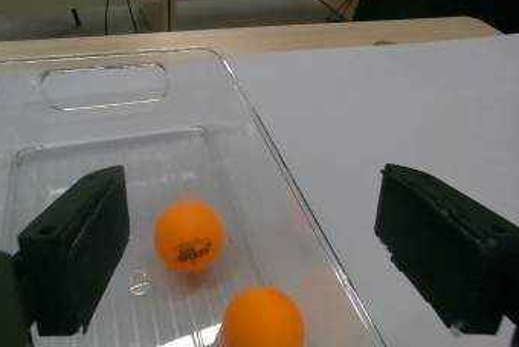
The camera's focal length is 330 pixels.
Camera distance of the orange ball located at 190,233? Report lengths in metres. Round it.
0.18 metres.

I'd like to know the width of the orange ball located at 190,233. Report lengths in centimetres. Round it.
4 centimetres.

